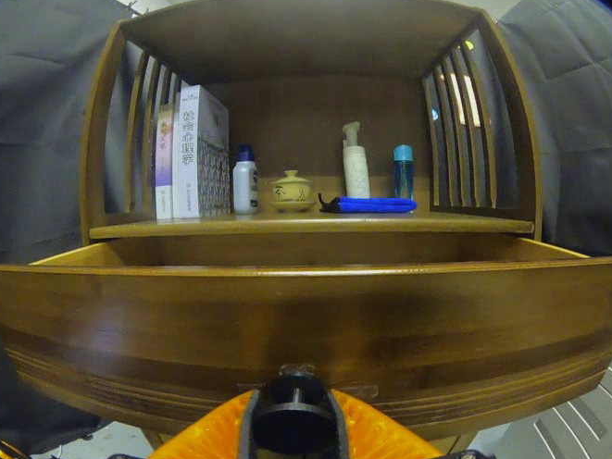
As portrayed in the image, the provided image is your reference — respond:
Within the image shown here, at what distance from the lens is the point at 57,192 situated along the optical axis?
690mm

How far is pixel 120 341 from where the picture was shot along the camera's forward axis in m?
0.139

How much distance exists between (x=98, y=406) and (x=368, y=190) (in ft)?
1.746

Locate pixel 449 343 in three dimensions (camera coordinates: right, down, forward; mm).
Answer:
(76, 66, 135)

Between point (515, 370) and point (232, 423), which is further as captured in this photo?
point (515, 370)

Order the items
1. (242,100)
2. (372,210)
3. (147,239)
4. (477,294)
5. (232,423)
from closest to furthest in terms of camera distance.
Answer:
(232,423) → (477,294) → (147,239) → (372,210) → (242,100)

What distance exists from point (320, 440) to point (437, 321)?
8.5 cm

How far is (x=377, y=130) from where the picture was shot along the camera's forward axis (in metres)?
0.622

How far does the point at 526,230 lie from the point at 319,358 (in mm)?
296

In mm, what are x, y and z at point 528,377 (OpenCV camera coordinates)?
(149, 103, 134)

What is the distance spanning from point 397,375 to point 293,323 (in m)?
0.066

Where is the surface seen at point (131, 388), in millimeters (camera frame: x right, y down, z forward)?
(-108, 110, 140)

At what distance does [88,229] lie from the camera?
301mm

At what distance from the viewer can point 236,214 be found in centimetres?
48.9

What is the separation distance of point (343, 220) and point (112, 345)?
0.232 meters

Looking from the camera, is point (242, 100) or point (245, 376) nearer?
point (245, 376)

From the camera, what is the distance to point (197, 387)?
0.457 feet

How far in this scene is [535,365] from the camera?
134 mm

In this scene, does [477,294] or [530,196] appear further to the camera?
[530,196]

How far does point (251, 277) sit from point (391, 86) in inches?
26.28

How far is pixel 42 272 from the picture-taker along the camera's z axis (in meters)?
0.138

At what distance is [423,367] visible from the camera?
136mm

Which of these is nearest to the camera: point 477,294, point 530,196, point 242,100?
point 477,294
